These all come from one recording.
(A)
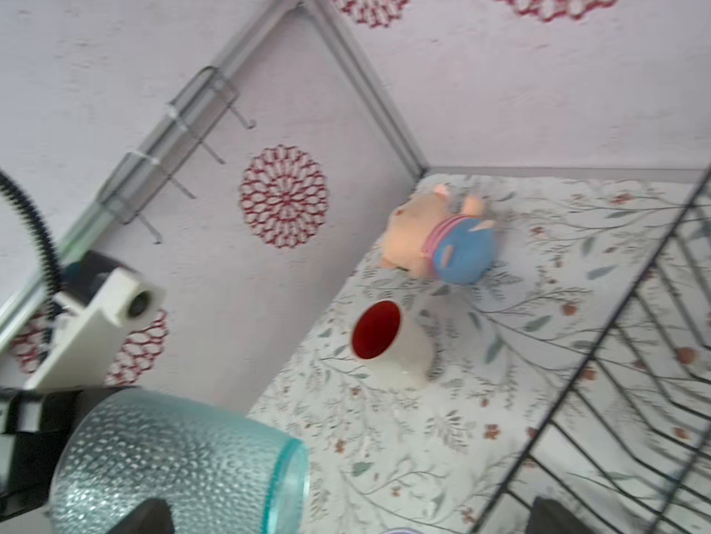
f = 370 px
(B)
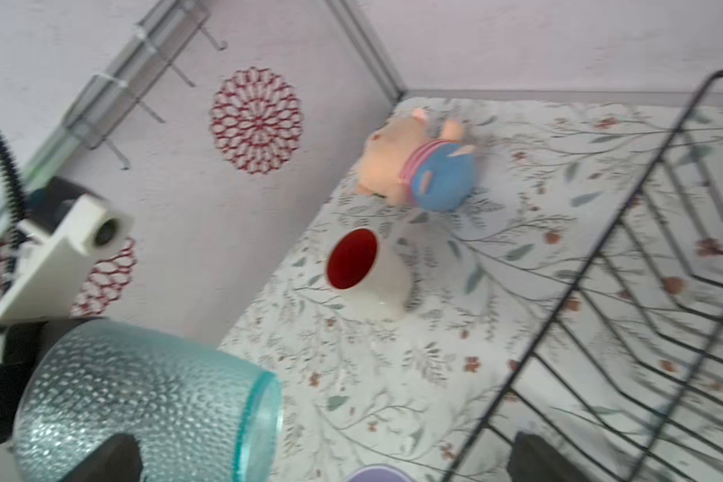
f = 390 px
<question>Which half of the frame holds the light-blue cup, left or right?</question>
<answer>left</answer>
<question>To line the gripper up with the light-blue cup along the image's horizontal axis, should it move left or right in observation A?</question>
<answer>left</answer>
